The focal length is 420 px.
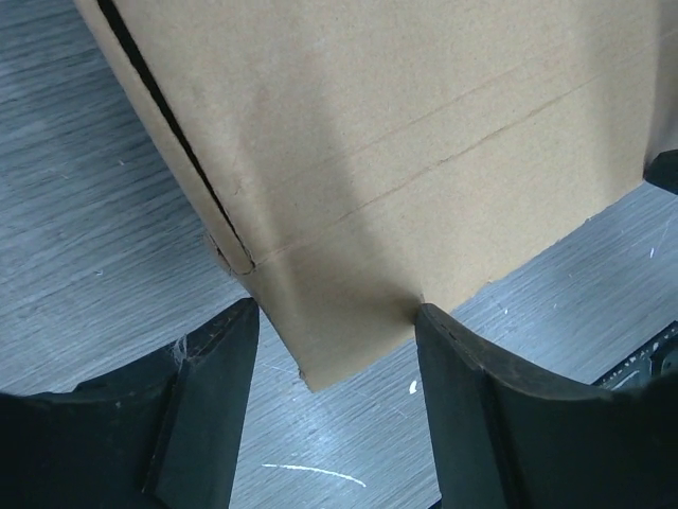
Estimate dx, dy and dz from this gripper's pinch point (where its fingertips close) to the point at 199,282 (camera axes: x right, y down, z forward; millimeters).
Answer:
(-57, -6, 25)

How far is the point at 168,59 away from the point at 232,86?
14 mm

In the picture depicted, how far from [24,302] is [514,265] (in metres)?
0.184

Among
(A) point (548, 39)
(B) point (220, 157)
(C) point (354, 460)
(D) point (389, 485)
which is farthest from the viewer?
(D) point (389, 485)

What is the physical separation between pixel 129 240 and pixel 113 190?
1.9 cm

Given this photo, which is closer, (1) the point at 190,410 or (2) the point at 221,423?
(1) the point at 190,410

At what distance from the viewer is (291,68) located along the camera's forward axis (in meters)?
0.101

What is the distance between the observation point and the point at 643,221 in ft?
1.015

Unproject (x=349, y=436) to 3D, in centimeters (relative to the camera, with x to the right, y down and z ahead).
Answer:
(0.6, 10.5, 24.1)

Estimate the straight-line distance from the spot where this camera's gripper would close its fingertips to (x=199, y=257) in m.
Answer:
0.062

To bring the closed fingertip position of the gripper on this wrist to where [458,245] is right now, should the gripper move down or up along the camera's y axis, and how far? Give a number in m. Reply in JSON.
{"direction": "up", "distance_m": 0.021}

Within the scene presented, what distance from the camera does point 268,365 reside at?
202 mm

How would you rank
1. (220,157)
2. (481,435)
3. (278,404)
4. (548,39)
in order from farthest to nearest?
(278,404) → (548,39) → (220,157) → (481,435)

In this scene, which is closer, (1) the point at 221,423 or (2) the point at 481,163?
(1) the point at 221,423

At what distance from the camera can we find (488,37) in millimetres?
123

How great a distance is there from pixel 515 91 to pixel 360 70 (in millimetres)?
58

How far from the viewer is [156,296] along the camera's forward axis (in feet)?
0.551

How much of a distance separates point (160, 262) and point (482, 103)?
0.431ft

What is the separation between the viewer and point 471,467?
0.085 m

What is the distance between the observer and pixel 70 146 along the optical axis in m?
0.140

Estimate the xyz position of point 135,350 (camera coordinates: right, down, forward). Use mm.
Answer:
(-85, 39, 171)

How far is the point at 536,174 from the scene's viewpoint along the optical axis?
0.152 metres

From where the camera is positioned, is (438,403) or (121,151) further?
(121,151)

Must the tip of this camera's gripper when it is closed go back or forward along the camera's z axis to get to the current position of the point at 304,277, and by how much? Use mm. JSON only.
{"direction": "back", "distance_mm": 28}

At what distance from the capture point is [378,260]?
0.428 ft

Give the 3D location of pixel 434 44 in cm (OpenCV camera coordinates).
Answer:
(2.7, -6.0, 11.6)
